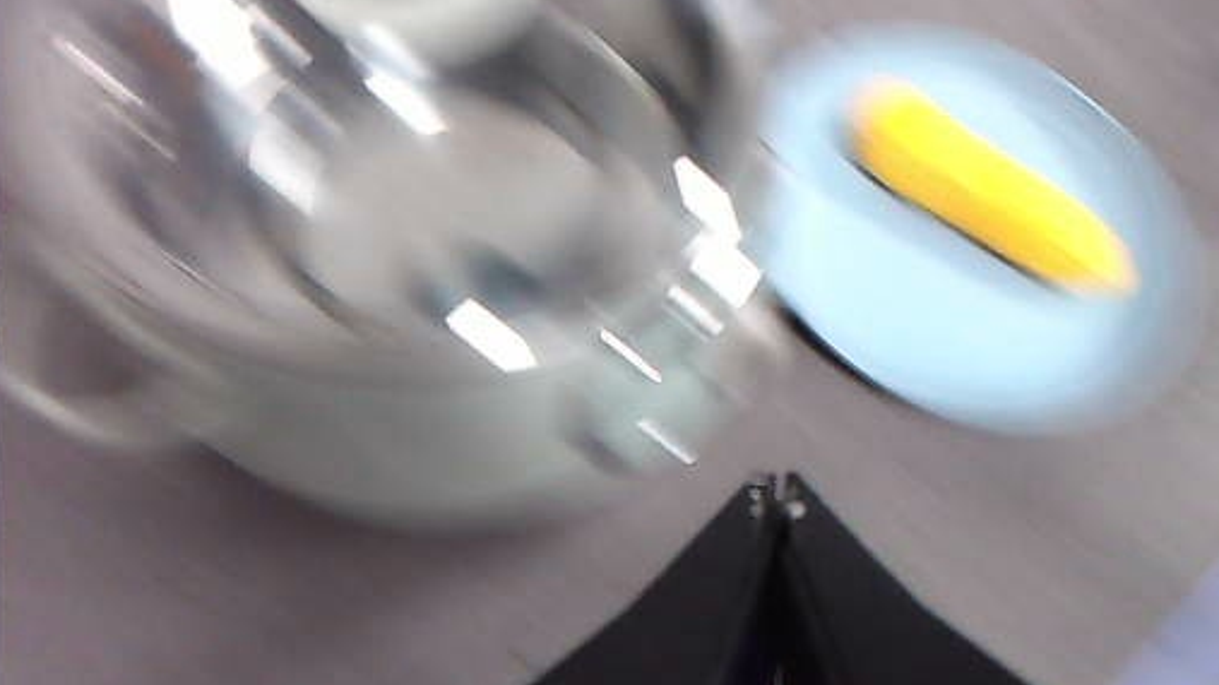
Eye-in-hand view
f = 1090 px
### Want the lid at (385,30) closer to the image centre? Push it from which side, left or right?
left

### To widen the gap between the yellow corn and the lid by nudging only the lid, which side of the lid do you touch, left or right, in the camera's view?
right

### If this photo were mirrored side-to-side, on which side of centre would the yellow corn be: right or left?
left

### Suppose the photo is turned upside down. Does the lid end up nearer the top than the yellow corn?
no

